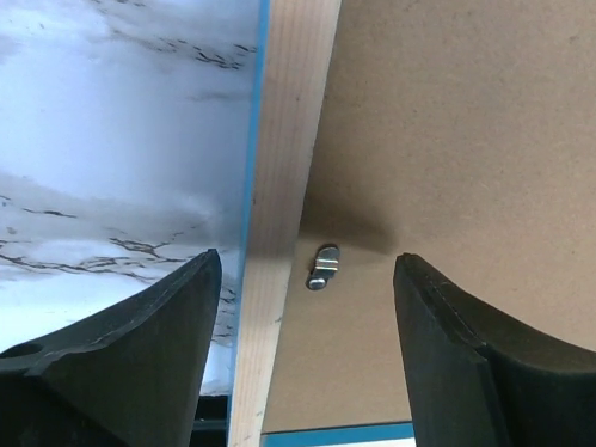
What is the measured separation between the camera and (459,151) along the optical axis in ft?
0.462

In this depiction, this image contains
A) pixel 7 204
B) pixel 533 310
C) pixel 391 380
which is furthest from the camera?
pixel 391 380

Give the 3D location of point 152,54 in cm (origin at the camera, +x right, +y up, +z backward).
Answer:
(-3.5, 4.1, -11.5)

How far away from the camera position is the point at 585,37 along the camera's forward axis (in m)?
0.118

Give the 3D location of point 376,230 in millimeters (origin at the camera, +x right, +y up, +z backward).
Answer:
(27, -2, -161)

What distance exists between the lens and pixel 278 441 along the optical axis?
0.268m

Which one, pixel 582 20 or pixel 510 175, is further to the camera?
pixel 510 175

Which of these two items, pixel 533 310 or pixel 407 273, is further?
pixel 533 310

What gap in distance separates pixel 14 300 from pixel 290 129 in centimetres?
11.9

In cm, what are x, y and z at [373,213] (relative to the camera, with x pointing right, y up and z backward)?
(2.5, 0.3, -15.5)

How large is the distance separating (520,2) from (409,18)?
28 millimetres

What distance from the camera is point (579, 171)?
5.96 inches

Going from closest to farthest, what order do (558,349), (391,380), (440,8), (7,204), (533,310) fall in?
(558,349) → (440,8) → (7,204) → (533,310) → (391,380)

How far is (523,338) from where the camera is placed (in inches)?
3.06

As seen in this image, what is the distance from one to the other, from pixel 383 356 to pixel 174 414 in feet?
0.457

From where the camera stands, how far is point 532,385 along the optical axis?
5.1cm

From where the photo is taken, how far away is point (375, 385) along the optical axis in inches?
9.54

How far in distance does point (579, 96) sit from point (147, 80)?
0.399ft

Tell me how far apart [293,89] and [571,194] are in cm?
11.0

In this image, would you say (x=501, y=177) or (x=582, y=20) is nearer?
(x=582, y=20)

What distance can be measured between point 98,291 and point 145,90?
0.083m

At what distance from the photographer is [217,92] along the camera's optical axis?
123 millimetres

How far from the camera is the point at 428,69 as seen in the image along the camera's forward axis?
0.121 m
